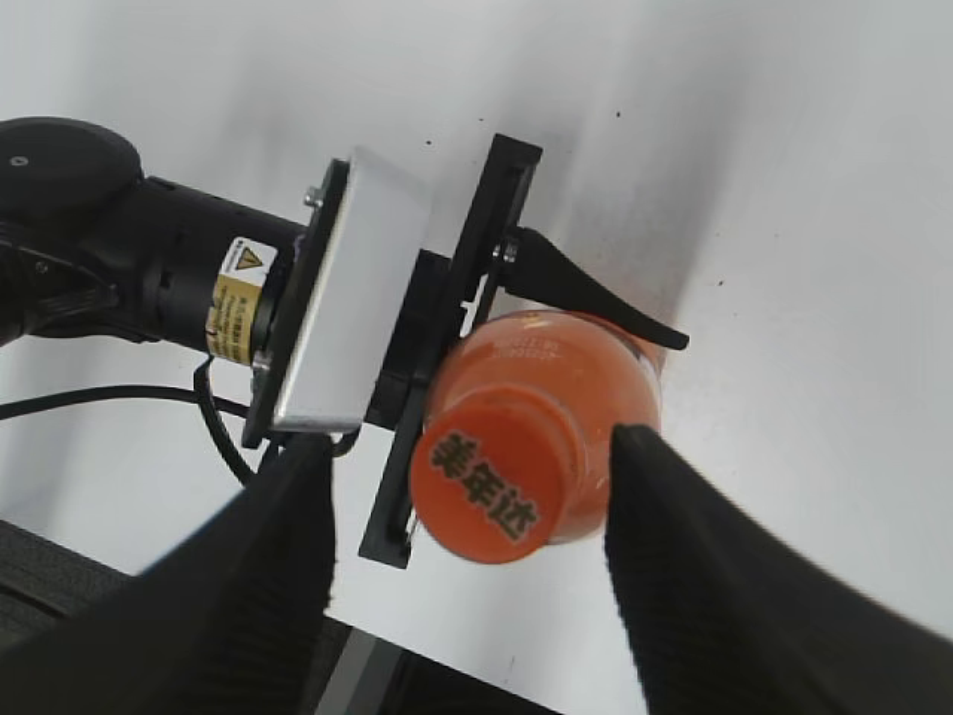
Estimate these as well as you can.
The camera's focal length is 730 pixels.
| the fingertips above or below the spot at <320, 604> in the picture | Above |
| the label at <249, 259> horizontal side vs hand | Left |
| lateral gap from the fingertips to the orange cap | Right by 0.4 cm |
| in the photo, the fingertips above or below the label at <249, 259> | Below |
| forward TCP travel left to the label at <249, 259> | 13.4 cm |
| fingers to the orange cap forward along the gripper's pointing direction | 0.7 cm |
